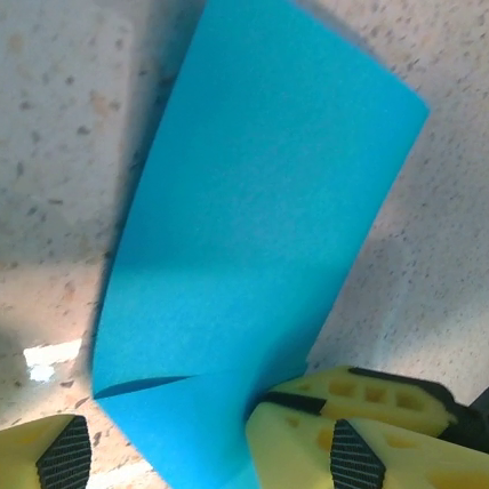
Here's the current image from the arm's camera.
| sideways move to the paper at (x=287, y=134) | 2.1 centimetres right |
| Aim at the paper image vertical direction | up |
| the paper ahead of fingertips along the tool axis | 6.4 centimetres |
